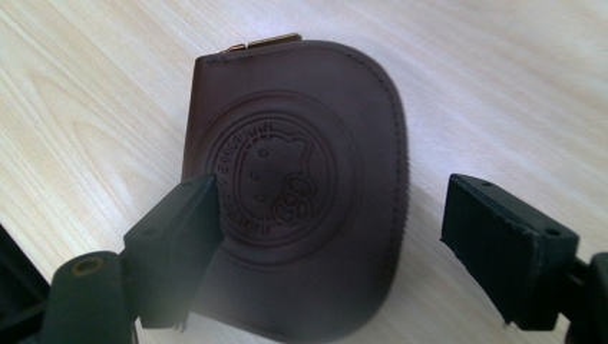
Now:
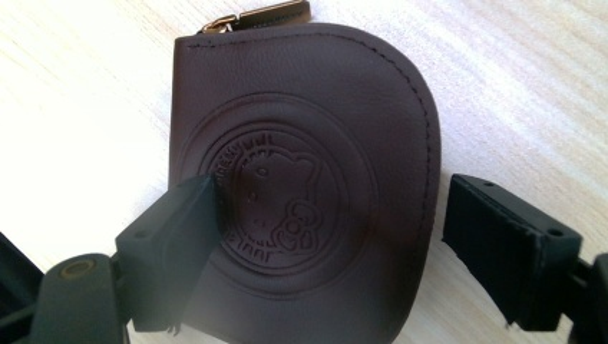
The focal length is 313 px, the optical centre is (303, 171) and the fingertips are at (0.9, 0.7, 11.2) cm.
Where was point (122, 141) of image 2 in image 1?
[141, 150]
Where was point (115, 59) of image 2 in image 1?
[144, 84]
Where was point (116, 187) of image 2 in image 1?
[131, 190]
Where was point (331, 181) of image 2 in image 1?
[321, 157]
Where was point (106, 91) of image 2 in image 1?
[133, 109]
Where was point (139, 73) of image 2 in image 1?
[163, 94]
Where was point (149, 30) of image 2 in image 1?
[176, 62]
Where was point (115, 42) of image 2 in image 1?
[146, 71]
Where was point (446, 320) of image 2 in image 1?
[440, 316]
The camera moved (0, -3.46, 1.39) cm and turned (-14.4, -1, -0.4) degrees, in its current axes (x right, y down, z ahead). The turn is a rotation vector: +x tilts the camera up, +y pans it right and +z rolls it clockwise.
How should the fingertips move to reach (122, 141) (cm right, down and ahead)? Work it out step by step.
Same point in image 1: (141, 150)
Lens distortion: small
Without the rotation = (141, 150) rotated by (14.4, 1, 0.4) degrees = (140, 67)
Shift in y = 67 - 141 = -74 px
Pixels from centre = 67 - 171 = -104 px
Depth = (focal length * move down - pixels from centre * move ahead) / shift = (313 * (-3.46) - (-104) * 1.39) / (-74) = (-1082.98 - (-144.56)) / (-74) = -938.42 / (-74) = 12.7 cm
Right of the camera = (x - centre x) * depth / focal length = (122 - 303) * 12.7 / 313 = -7.3 cm
Down from the camera = (y - centre y) * depth / focal length = (141 - 171) * 12.7 / 313 = -1.2 cm
Offset = (right, down, depth) - fingertips = (-7.3, -1.2, 12.7) - (0.9, 0.7, 11.2) = (-8.2, -1.9, 1.5) cm
Would the fingertips close on that exact spot? no
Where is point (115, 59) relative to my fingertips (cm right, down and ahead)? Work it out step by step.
Same point in image 1: (144, 84)
Lens distortion: small
Without the rotation = (144, 84) rotated by (14.4, 1, 0.4) degrees = (135, -9)
Shift in y = -9 - 59 = -68 px
Pixels from centre = -9 - 171 = -180 px
Depth = (focal length * move down - pixels from centre * move ahead) / shift = (313 * (-3.46) - (-180) * 1.39) / (-68) = (-1082.98 - (-250.2)) / (-68) = -832.78 / (-68) = 12.2 cm
Right of the camera = (x - centre x) * depth / focal length = (115 - 303) * 12.2 / 313 = -7.3 cm
Down from the camera = (y - centre y) * depth / focal length = (59 - 171) * 12.2 / 313 = -4.4 cm
Offset = (right, down, depth) - fingertips = (-7.3, -4.4, 12.2) - (0.9, 0.7, 11.2) = (-8.2, -5.1, 1.0) cm
Would the fingertips close on that exact spot? no
